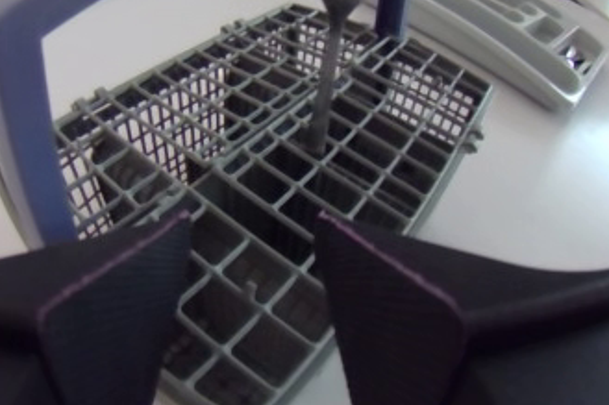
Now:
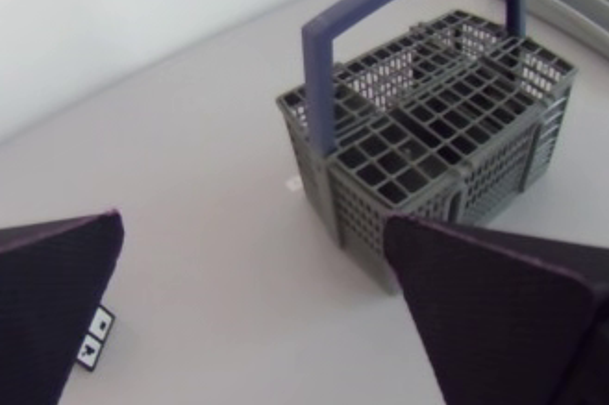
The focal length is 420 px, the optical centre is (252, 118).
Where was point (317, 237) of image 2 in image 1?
hidden
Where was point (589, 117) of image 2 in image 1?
[500, 155]
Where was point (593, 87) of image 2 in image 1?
[498, 117]
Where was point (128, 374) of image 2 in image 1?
out of view
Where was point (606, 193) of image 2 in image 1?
[535, 256]
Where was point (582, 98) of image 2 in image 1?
[487, 131]
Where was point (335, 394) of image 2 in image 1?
out of view
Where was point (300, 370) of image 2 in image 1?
out of view
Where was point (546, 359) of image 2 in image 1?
on the gripper
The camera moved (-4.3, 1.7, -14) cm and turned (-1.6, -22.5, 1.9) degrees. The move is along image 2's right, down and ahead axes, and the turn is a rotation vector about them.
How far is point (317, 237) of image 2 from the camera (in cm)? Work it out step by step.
In image 1: hidden, so can't triangulate
Depth by eye ≈ 36.1 cm
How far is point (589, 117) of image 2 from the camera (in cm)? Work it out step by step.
In image 1: (500, 155)
Lens distortion: too large to triangulate
Depth by eye ≈ 36.3 cm
